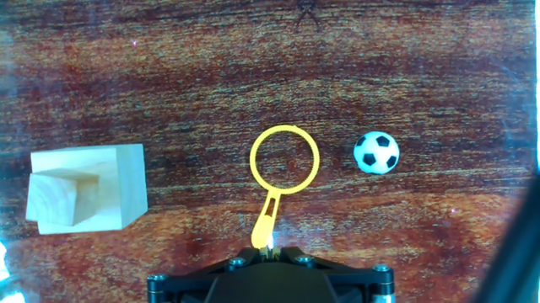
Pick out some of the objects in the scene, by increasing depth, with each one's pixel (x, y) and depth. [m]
wooden block: [65, 197]; 0.232 m
wooden block: [121, 198]; 0.266 m
small soccer ball: [376, 152]; 0.287 m

